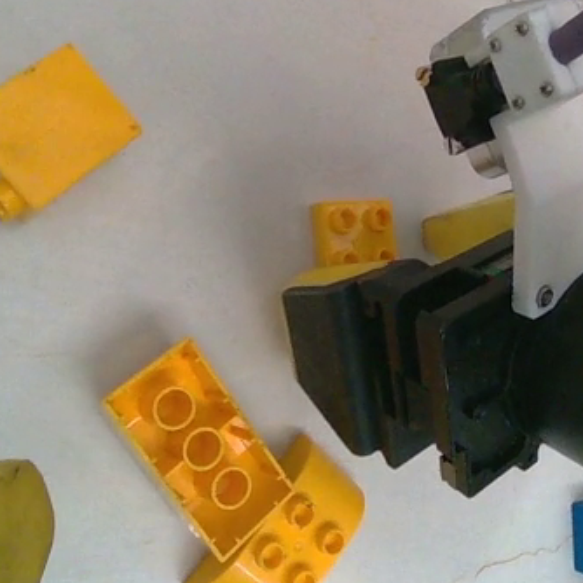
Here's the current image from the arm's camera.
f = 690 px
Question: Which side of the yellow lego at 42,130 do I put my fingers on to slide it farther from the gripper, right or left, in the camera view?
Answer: right

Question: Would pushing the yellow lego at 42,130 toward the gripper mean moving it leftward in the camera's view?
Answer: no

